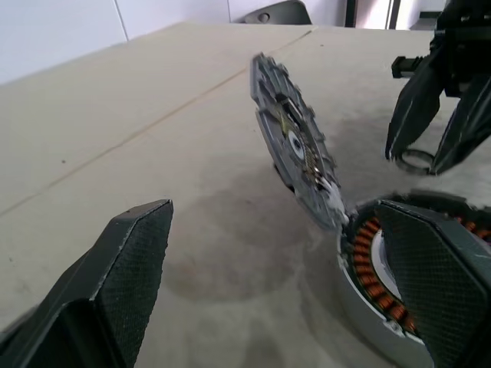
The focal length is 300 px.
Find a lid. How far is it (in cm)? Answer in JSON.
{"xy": [294, 138], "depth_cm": 13.8}
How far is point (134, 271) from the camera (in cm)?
7.2
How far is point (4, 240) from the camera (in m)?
0.214
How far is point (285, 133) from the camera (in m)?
0.129
